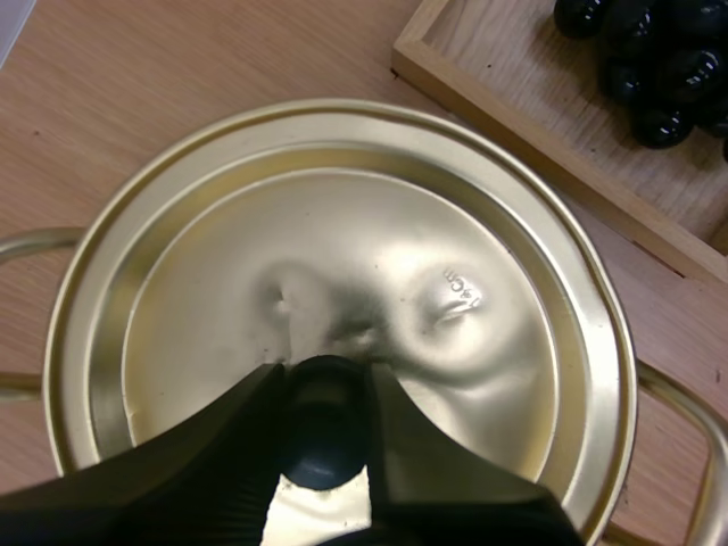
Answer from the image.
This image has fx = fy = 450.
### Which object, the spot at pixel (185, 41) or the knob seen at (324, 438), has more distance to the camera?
Of the spot at pixel (185, 41) and the knob seen at (324, 438), the one with the larger depth is the spot at pixel (185, 41).

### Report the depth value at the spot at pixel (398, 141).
The spot at pixel (398, 141) is at a depth of 0.125 m.

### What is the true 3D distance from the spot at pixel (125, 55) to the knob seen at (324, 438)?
Measured in 3D, the distance from the spot at pixel (125, 55) to the knob seen at (324, 438) is 0.188 m.

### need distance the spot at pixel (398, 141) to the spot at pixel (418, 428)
As the crow flies, the spot at pixel (398, 141) to the spot at pixel (418, 428) is 0.077 m.

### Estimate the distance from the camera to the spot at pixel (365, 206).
The spot at pixel (365, 206) has a depth from the camera of 0.131 m.

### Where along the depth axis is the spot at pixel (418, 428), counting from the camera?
The spot at pixel (418, 428) sits 0.084 m from the camera.

